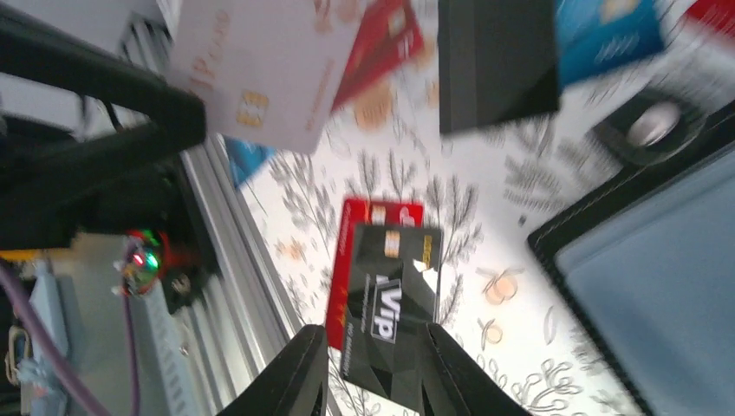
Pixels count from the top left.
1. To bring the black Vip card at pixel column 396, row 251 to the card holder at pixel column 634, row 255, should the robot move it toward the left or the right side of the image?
right
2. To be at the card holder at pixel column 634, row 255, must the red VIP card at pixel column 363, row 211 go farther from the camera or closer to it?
closer
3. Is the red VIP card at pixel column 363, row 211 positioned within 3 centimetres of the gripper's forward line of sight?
yes
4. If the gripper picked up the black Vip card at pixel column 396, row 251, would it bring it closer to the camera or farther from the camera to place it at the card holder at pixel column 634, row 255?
closer
